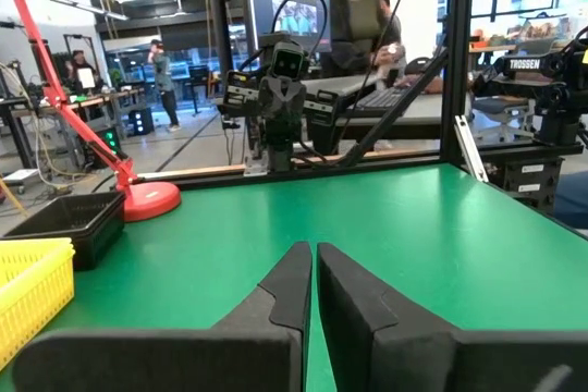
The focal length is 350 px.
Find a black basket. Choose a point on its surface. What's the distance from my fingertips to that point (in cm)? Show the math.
Where the fingertips would meet: at (312, 261), depth ≈ 11.0 cm
Black basket: at (88, 228), depth ≈ 45.0 cm
Forward = object depth − fingertip depth = 45.0 − 11.0 = 34.0 cm
Right of the fingertips ≈ -25.5 cm
Down from the fingertips ≈ 1.7 cm
Distance = √(forward² + right² + down²) = √(34.0² + (-25.5)² + 1.7²) = 42.5 cm
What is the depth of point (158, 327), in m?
0.351
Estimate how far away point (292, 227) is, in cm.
54.0
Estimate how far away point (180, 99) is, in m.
5.429
